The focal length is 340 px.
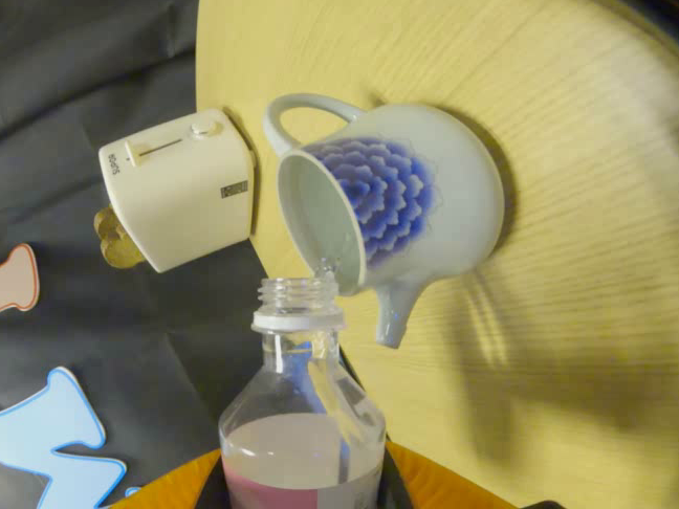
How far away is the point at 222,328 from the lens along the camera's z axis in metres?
0.49

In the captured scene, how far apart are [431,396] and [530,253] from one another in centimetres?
17.9

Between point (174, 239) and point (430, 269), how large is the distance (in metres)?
0.35

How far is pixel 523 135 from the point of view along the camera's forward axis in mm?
108

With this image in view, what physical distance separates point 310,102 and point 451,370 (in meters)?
0.20

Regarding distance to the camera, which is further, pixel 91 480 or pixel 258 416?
pixel 91 480

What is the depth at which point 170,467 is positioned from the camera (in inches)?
14.70

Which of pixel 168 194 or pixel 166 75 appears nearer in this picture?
pixel 168 194

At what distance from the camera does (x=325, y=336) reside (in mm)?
103

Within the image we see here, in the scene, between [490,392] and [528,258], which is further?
[490,392]

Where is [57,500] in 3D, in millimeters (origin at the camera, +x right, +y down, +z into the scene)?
(-478, 462, 258)

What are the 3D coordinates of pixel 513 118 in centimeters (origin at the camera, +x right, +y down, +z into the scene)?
(6.8, -6.2, 10.7)

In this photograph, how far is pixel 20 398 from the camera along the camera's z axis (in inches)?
12.44

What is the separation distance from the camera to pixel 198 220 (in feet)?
1.22

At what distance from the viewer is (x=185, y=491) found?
0.07 m

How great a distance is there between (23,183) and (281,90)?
45.8 cm

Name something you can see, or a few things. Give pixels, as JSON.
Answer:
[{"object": "water bottle", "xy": [303, 445]}, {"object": "lidless white teapot", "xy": [393, 200]}]

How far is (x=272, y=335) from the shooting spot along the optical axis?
0.10m
